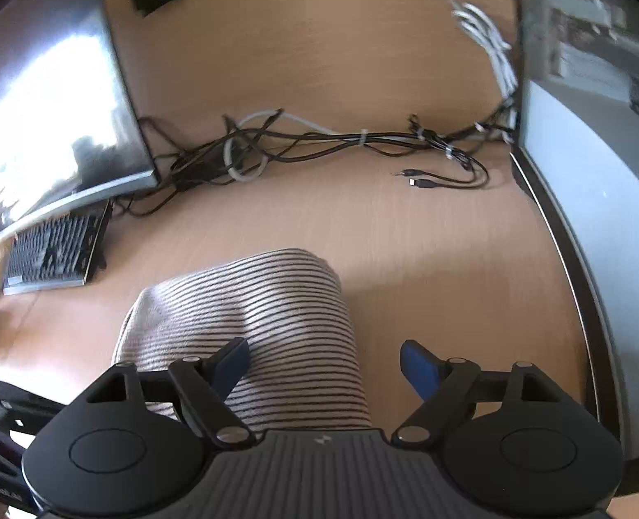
nearer the camera, pixel [445, 269] or pixel [406, 89] ... pixel [445, 269]
pixel [188, 202] depth (from camera) (cm) ... 39.4
pixel [367, 154] observed depth (cm) ... 37.4
true distance pixel [406, 89] to pixel [445, 269] (cm) ... 24.7
nearest to cam (pixel [146, 129]|pixel [300, 514]) ... pixel [300, 514]
pixel [222, 29] z-depth (cm) ... 30.1
point-to-point distance pixel [300, 514]–pixel [367, 154] (cm) ... 38.6
